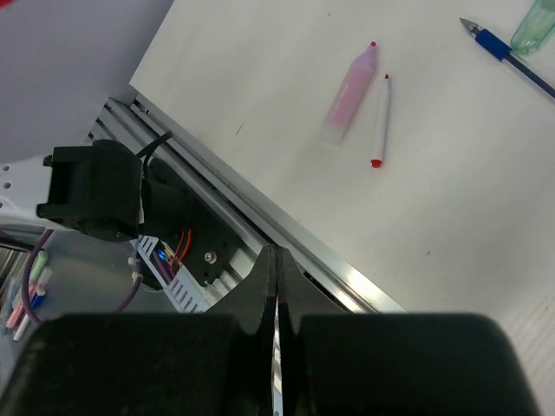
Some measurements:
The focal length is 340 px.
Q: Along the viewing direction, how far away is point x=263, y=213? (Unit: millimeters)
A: Approximately 364 mm.
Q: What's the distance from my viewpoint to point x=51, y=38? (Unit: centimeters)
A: Point x=51, y=38 sits about 49.3 cm away.
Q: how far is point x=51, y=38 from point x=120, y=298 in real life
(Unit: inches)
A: Straight line: 15.5 in.
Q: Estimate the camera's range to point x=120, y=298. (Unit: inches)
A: Estimated at 18.1 in.
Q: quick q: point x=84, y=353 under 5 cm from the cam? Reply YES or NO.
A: YES
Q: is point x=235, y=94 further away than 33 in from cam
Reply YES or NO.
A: NO
